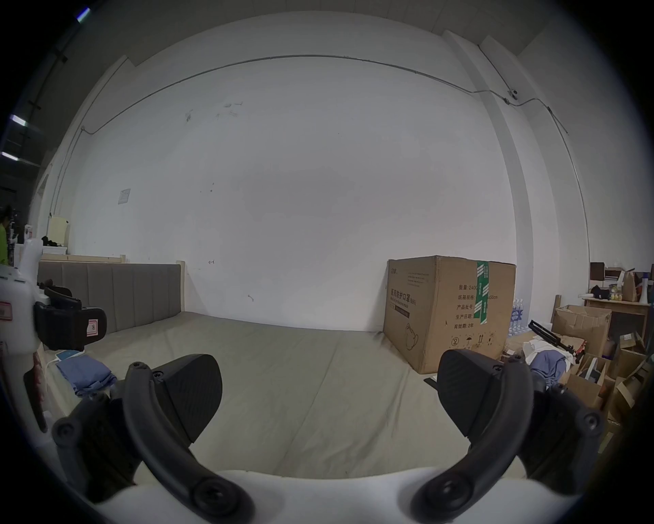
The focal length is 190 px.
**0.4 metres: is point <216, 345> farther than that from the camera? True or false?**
true

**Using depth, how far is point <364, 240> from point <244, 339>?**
0.96 metres

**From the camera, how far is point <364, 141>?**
1.31 metres

